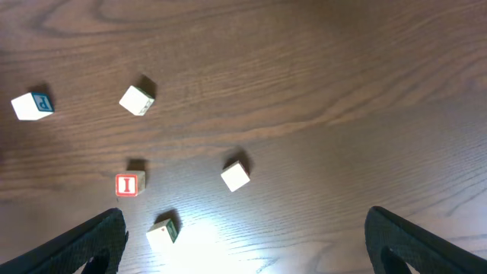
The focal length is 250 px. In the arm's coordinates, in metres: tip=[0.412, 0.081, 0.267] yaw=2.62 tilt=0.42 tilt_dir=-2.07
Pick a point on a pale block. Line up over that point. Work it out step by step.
Pale block: at (233, 175)
Spot straight below the gripper: (243, 158)
Error right in the picture ~ -0.014 m
Error up in the picture ~ -0.022 m
Picture right, in the arm's axes = (cos(yaw), sin(yaw)) = (cos(2.62), sin(2.62)) = (-0.867, 0.498)
Picture up, in the arm's axes = (-sin(yaw), cos(yaw)) = (-0.498, -0.867)
Move = error right * picture right + error up * picture up = -0.014 * (-0.867, 0.498) + (-0.022) * (-0.498, -0.867) = (0.023, 0.012) m
Goal = tip + move = (0.412, 0.081) + (0.023, 0.012) = (0.435, 0.093) m
Distance to move = sqrt(0.023**2 + 0.012**2) = 0.026 m
Lined up already (within 0.02 m)? 0.026 >= 0.02, so no
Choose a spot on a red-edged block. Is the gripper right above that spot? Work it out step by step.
Red-edged block: at (131, 180)
Spot straight below the gripper: (243, 158)
Error right in the picture ~ -0.156 m
Error up in the picture ~ -0.030 m
Picture right, in the arm's axes = (cos(yaw), sin(yaw)) = (cos(2.62), sin(2.62)) = (-0.867, 0.498)
Picture up, in the arm's axes = (-sin(yaw), cos(yaw)) = (-0.498, -0.867)
Move = error right * picture right + error up * picture up = -0.156 * (-0.867, 0.498) + (-0.030) * (-0.498, -0.867) = (0.150, -0.052) m
Goal = tip + move = (0.412, 0.081) + (0.150, -0.052) = (0.562, 0.029) m
Distance to move = sqrt(0.150**2 + (-0.052)**2) = 0.159 m
Lined up (within 0.02 m)? 0.159 >= 0.02, so no
